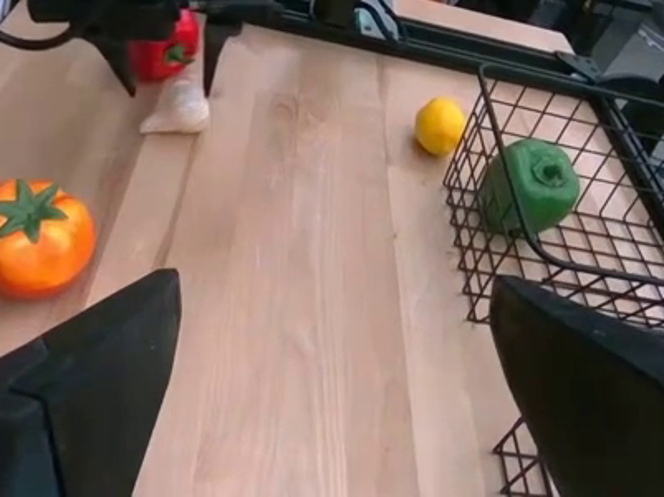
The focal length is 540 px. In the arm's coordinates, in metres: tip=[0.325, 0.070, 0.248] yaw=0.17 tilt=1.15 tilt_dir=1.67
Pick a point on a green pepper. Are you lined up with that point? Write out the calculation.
Green pepper: pixel (532, 159)
Spot straight below the gripper: below the picture
Offset right in the picture ≈ 0.232 m
Offset up in the picture ≈ 0.296 m
Picture right, in the arm's axes = (cos(yaw), sin(yaw)) = (cos(0.17), sin(0.17)) = (0.986, 0.169)
Picture up, in the arm's axes = (-sin(yaw), cos(yaw)) = (-0.169, 0.986)
Move = offset right × picture right + offset up × picture up = 0.232 × (0.986, 0.169) + 0.296 × (-0.169, 0.986) = (0.179, 0.331) m
Goal = tip + move = (0.325, 0.070) + (0.179, 0.331) = (0.504, 0.401) m
Distance to move = √(0.179² + 0.331²) = 0.376 m
Lined up (within 0.02 m)? 0.376 ≥ 0.02, so no
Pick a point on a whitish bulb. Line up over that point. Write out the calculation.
Whitish bulb: pixel (182, 110)
Spot straight below the gripper: below the picture
Offset right in the picture ≈ -0.079 m
Offset up in the picture ≈ 0.348 m
Picture right, in the arm's axes = (cos(yaw), sin(yaw)) = (cos(0.17), sin(0.17)) = (0.986, 0.169)
Picture up, in the arm's axes = (-sin(yaw), cos(yaw)) = (-0.169, 0.986)
Move = offset right × picture right + offset up × picture up = -0.079 × (0.986, 0.169) + 0.348 × (-0.169, 0.986) = (-0.137, 0.330) m
Goal = tip + move = (0.325, 0.070) + (-0.137, 0.330) = (0.188, 0.400) m
Distance to move = √((-0.137)² + 0.330²) = 0.357 m
Already lined up (within 0.02 m)? 0.357 ≥ 0.02, so no
